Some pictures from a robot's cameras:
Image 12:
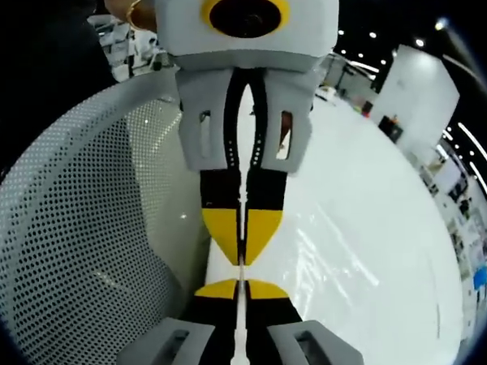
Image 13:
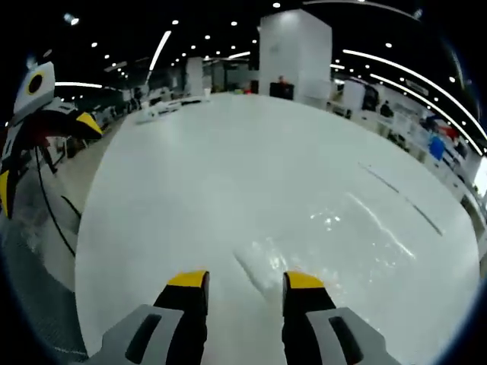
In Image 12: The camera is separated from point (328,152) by 39.9 cm.
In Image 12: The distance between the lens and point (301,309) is 14.4 cm.
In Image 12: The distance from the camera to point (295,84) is 7.1 cm.
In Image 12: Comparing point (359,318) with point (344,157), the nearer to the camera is point (359,318).
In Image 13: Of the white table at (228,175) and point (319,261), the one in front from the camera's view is point (319,261).
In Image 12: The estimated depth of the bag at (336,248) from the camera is 20.9 cm.
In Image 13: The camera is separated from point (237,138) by 38.9 cm.
